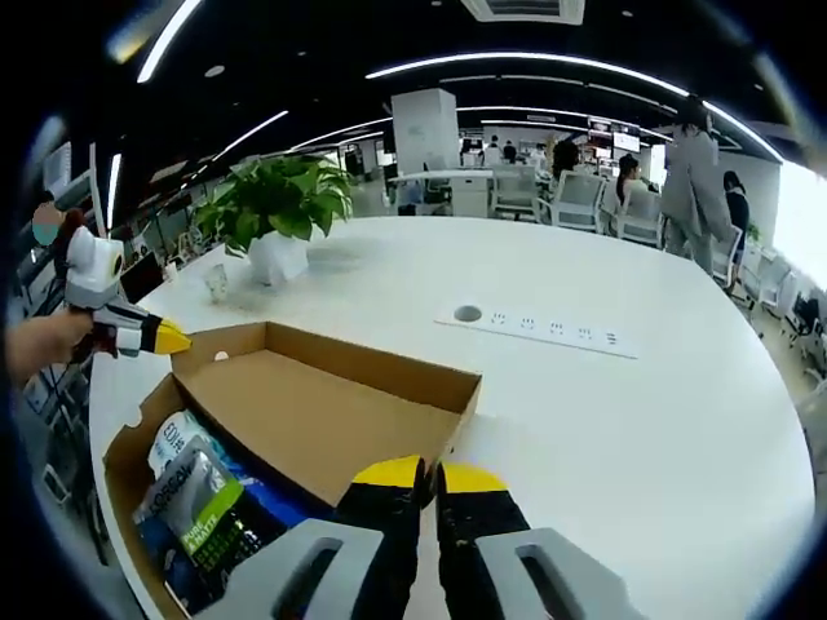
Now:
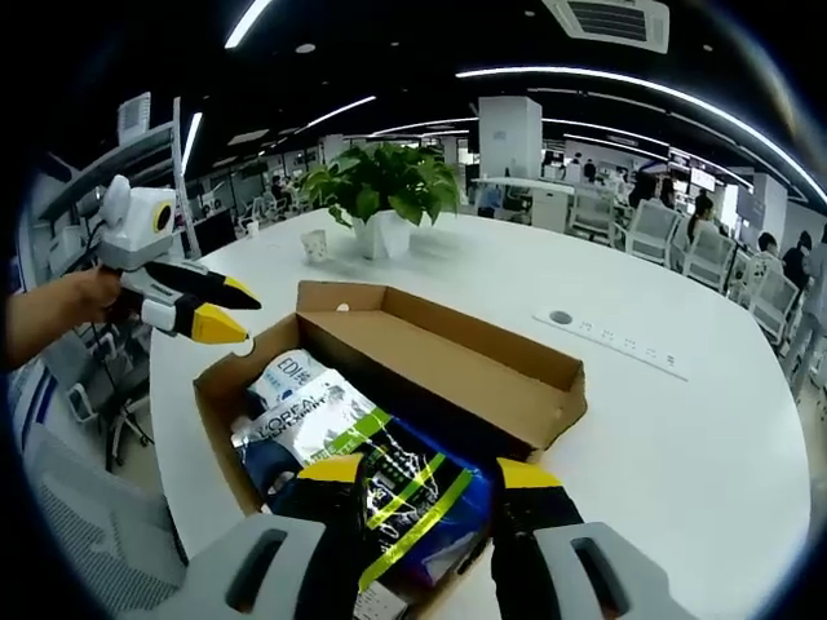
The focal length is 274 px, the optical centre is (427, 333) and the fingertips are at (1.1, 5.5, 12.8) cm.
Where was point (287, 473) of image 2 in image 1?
[171, 551]
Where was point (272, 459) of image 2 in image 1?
[160, 536]
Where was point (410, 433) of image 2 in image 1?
[263, 506]
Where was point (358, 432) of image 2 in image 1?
[218, 505]
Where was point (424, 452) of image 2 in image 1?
[275, 529]
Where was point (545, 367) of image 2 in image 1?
[438, 389]
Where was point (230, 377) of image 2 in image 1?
[131, 449]
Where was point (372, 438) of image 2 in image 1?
[232, 511]
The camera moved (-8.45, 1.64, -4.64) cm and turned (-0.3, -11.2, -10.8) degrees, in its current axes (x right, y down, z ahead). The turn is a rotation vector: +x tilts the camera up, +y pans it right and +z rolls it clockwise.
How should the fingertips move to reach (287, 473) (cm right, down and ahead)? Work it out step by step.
Match in image 1: (171, 551)
Lens distortion: too large to triangulate
Estimated depth: about 15.6 cm
Right of the camera: about -9.8 cm
Down from the camera: about 9.9 cm
From the fingertips = (right, down, depth) - fingertips = (-9.8, 9.9, 15.6) - (1.1, 5.5, 12.8) = (-10.9, 4.4, 2.8) cm
If I closed now, would that point be between the fingertips? no
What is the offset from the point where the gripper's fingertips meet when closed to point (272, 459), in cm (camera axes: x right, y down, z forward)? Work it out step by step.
Match in image 1: (160, 536)
Lens distortion: too large to triangulate
Estimated depth: about 16.2 cm
Right of the camera: about -11.4 cm
Down from the camera: about 9.3 cm
From the fingertips = (right, down, depth) - fingertips = (-11.4, 9.3, 16.2) - (1.1, 5.5, 12.8) = (-12.5, 3.8, 3.4) cm
If I closed now, would that point be between the fingertips? no
